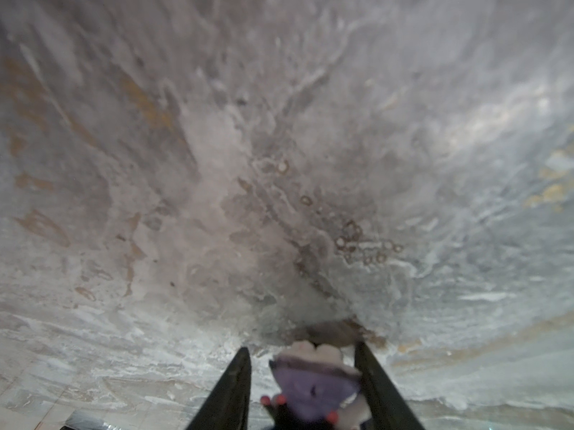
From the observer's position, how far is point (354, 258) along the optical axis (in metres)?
0.07

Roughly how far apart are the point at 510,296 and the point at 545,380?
53mm

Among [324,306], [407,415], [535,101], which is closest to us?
[535,101]

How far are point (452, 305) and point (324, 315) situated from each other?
0.04m

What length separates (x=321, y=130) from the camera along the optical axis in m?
0.05

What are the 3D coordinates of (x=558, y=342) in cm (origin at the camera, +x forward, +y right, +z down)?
(6.8, 8.5, 3.7)

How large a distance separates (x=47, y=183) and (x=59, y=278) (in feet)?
0.16

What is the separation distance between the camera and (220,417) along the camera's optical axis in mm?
63

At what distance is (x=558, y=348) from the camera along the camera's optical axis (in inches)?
2.75

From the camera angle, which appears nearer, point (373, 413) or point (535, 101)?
point (535, 101)

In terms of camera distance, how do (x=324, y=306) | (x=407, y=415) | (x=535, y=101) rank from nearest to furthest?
(x=535, y=101) → (x=407, y=415) → (x=324, y=306)

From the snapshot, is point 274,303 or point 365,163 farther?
point 274,303

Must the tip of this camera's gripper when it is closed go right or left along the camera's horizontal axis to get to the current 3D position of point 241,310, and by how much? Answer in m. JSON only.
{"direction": "left", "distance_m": 0.023}

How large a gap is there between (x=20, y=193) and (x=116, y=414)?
0.24 meters

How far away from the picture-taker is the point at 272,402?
0.290 feet

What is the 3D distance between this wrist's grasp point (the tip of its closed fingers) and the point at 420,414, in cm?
7.7

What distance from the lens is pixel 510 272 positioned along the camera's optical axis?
58 millimetres

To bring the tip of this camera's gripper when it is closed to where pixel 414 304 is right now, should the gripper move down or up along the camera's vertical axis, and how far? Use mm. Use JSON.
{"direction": "up", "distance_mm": 26}

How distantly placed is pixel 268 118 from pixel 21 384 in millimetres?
301

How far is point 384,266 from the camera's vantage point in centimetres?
6.5

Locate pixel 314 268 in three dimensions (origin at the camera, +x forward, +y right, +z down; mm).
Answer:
(70, 8, 15)

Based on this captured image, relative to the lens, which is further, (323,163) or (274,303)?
(274,303)

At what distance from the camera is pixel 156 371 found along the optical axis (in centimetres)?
14.0

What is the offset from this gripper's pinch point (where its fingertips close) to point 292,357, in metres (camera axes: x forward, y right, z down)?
(-0.005, -0.005, -0.003)

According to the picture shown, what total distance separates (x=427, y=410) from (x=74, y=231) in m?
0.16

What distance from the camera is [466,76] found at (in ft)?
0.12

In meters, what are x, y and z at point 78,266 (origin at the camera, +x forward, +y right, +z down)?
(0.092, -0.075, 0.017)
